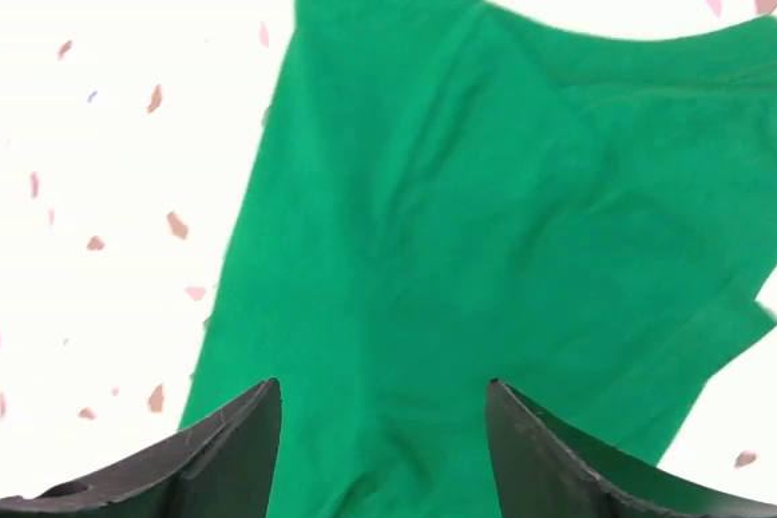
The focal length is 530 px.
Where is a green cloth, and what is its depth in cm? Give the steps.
Pixel: (492, 193)
Opposite edges: (214, 312), (749, 345)
Size in pixels = √((749 − 214)² + (345 − 312)²) = 536 px
Physical size ≈ 25.1 cm
Depth = focal length × physical size ÷ size in pixels = 530 × 25.1 ÷ 536 = 24.8 cm
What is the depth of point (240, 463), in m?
0.109
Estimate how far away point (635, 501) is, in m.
0.065
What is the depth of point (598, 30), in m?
0.211
